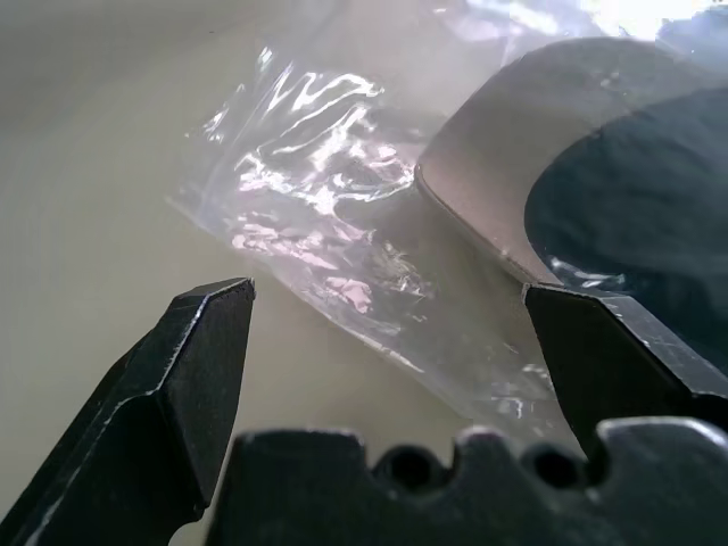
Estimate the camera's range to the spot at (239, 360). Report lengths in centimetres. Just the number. 9.0
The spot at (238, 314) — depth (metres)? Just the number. 0.091
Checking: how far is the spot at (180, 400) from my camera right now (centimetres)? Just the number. 6.1
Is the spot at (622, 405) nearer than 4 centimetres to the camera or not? No
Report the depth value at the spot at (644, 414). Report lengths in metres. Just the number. 0.064
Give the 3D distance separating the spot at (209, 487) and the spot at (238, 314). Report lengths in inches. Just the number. 1.3
